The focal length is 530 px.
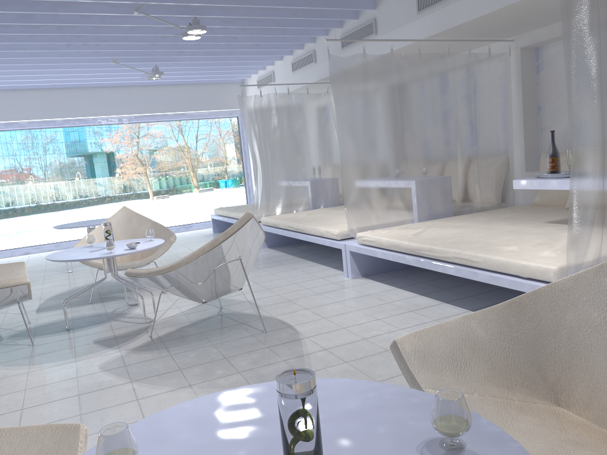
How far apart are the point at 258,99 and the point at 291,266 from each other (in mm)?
2298

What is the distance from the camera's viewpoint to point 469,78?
4.88 metres

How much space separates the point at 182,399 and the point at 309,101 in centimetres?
487

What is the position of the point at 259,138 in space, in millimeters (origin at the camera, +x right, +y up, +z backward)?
(-525, 1068, -6334)

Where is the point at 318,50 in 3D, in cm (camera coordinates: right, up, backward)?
(18, 220, -652)

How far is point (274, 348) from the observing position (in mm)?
2979

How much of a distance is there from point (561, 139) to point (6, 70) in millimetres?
6309

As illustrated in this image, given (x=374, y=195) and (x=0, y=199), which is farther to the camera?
(x=0, y=199)

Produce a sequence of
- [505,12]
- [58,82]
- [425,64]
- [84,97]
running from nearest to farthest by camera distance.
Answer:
[505,12] < [425,64] < [58,82] < [84,97]

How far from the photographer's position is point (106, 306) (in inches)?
170

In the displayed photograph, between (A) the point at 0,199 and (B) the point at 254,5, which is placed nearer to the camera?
(B) the point at 254,5

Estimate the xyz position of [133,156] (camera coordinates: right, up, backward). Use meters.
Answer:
(-3.28, 1.37, -10.15)

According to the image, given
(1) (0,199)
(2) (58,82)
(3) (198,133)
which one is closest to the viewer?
(2) (58,82)

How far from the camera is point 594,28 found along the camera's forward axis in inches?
91.3

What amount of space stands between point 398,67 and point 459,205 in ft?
4.64

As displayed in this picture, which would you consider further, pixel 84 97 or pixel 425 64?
pixel 84 97

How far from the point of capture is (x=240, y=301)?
4.07 m

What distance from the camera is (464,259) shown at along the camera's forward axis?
10.4 ft

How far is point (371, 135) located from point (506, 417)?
3301mm

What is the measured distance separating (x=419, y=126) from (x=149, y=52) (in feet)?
11.9

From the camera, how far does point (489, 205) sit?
16.7 ft

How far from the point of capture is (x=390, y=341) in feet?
9.53

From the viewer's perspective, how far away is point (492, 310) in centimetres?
173
